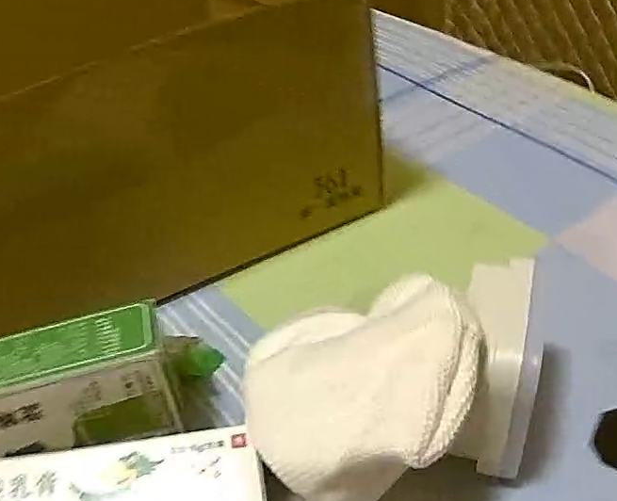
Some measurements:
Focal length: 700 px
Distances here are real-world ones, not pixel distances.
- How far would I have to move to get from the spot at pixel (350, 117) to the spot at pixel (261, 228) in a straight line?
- 7.0 centimetres
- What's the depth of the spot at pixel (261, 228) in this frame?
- 34.8 centimetres
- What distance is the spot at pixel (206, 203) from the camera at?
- 32.1 centimetres
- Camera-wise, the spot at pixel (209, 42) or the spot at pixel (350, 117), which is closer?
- the spot at pixel (209, 42)
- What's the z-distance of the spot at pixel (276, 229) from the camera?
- 35.3 centimetres
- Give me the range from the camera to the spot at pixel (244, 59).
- 29.0 centimetres
